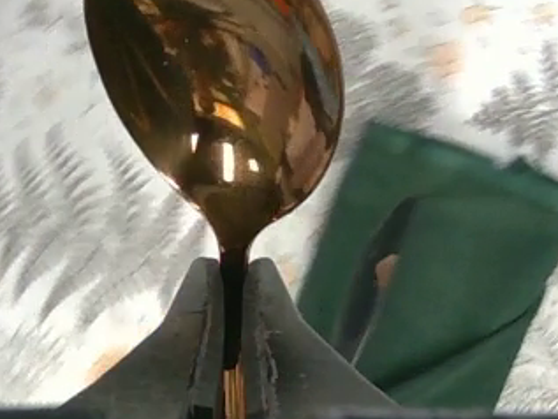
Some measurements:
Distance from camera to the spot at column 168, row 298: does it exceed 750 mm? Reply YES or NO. NO
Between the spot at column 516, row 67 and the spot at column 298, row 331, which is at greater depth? spot at column 516, row 67
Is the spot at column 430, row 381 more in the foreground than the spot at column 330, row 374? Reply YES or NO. NO
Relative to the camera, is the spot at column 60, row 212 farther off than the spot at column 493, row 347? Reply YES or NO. YES
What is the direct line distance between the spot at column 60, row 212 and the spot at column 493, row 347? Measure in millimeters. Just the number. 221
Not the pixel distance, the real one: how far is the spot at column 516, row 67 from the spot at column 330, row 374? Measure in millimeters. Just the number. 306
